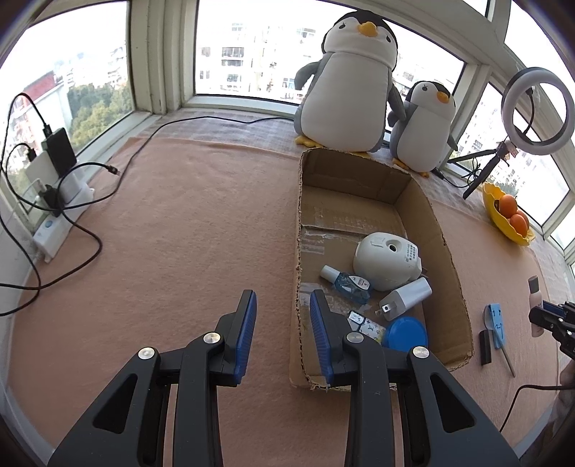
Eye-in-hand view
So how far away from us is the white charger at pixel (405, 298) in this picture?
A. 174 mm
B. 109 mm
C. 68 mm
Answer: A. 174 mm
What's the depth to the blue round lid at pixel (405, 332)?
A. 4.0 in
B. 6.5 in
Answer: B. 6.5 in
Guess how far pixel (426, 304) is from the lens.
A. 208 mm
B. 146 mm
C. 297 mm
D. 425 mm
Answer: A. 208 mm
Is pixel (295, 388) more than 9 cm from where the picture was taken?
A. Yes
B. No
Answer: A. Yes
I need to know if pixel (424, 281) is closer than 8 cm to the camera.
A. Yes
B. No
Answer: B. No
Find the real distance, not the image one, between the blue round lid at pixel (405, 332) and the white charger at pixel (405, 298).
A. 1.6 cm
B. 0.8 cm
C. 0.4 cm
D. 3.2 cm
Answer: D. 3.2 cm
